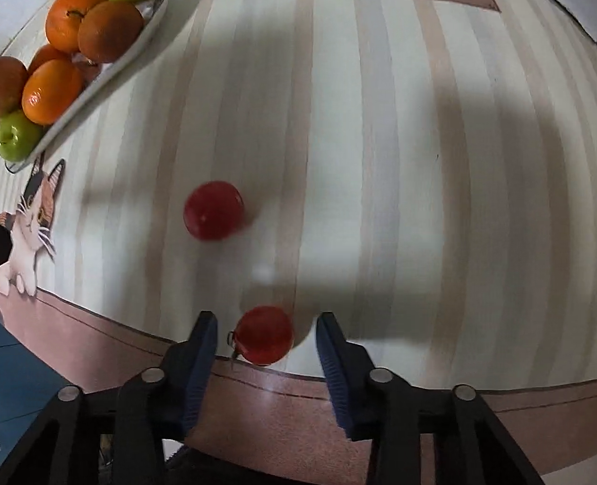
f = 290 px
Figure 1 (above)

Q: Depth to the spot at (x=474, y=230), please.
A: ~118 mm.
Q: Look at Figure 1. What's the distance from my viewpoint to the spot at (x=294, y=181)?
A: ~141 mm.
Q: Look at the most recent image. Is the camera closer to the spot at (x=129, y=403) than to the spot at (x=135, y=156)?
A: Yep.
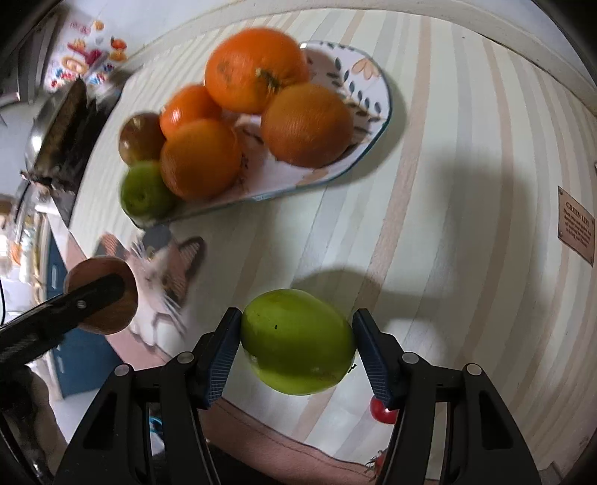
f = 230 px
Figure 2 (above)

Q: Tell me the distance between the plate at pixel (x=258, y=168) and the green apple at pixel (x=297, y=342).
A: ~131 mm.
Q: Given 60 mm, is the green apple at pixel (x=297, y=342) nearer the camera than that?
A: Nope.
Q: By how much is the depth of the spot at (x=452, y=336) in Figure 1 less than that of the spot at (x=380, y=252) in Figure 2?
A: 24 mm.
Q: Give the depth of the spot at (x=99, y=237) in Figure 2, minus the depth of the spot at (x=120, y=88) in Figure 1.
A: 87 mm.
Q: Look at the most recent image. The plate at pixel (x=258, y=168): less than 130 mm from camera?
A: Nope.
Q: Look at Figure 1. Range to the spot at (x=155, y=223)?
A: ~161 mm.
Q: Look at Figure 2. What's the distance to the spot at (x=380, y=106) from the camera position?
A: ~124 mm.
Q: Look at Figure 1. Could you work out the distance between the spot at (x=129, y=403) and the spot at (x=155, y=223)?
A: ~124 mm.
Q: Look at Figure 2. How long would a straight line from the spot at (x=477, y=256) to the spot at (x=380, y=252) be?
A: ~71 mm.
